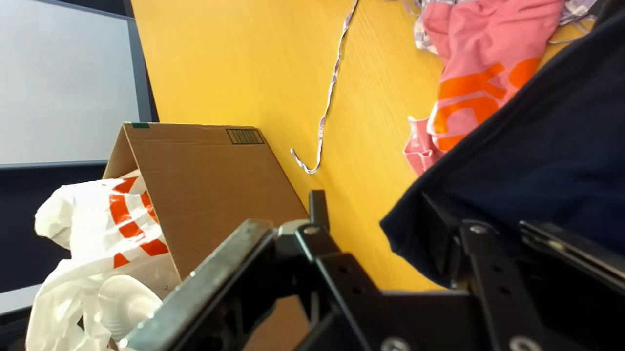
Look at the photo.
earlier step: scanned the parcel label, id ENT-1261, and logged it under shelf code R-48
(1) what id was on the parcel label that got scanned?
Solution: the parcel label's id was ENT-1261.
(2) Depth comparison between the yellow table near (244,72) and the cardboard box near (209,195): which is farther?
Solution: yellow table
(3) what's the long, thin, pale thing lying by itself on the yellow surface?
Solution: a twisted string or cord
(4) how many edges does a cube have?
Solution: a cube has 12 edges.
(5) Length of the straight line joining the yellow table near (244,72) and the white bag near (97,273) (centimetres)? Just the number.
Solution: 48.0
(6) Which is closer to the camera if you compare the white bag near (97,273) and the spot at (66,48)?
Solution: white bag near (97,273)
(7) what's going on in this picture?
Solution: a black gripper is over a yellow surface holding a dark blue cloth, with some pink fabric and an open cardboard box nearby.
